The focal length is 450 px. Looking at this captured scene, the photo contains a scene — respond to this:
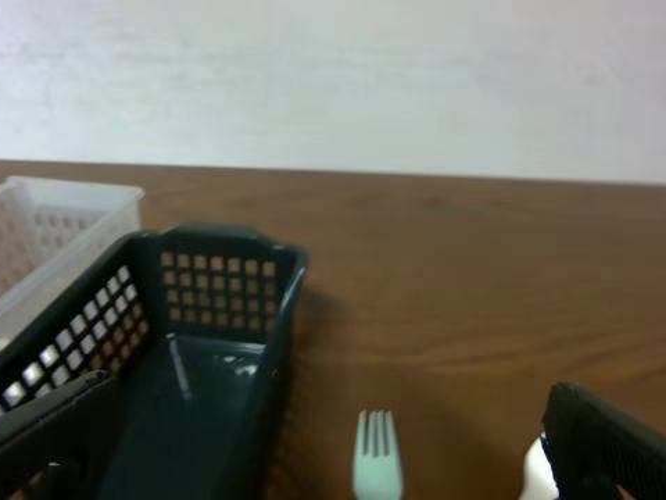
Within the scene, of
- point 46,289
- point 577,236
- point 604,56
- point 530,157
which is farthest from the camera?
point 530,157

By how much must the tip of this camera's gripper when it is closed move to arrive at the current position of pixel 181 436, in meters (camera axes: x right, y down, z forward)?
(-0.090, 0.077, 0.173)

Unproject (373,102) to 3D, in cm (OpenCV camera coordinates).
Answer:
(5.1, -18.3, 55.8)

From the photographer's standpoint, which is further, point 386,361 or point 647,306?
point 647,306

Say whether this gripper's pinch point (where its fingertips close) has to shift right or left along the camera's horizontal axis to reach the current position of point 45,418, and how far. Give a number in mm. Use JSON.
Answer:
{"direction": "left", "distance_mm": 47}

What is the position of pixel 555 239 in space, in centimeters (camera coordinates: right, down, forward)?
(23.4, -1.1, 47.3)

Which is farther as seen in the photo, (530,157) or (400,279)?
(530,157)

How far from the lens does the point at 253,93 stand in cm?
55.9

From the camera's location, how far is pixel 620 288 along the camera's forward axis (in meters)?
0.401

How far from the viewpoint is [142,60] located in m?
0.544

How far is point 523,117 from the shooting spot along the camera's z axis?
559 mm

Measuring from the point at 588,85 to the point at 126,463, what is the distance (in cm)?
59.9

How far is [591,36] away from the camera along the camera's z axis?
1.660ft

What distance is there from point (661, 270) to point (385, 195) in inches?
11.51

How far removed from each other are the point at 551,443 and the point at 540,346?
26.9cm

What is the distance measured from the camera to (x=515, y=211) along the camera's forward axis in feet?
1.717

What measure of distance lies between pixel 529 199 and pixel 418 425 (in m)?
0.374

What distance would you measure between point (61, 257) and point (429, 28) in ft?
1.453

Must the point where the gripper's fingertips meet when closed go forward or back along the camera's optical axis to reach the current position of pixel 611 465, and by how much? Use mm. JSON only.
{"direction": "back", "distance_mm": 20}

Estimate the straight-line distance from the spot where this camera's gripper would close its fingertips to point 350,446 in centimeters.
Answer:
18.9

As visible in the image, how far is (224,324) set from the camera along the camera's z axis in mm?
331

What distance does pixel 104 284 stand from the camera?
27.3 centimetres

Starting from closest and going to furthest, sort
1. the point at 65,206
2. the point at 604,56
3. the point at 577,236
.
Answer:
the point at 65,206
the point at 577,236
the point at 604,56

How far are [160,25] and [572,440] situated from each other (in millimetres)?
584

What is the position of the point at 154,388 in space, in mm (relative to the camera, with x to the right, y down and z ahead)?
(-118, 91, 296)

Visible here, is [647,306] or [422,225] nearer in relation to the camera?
[647,306]

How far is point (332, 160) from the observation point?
602 mm
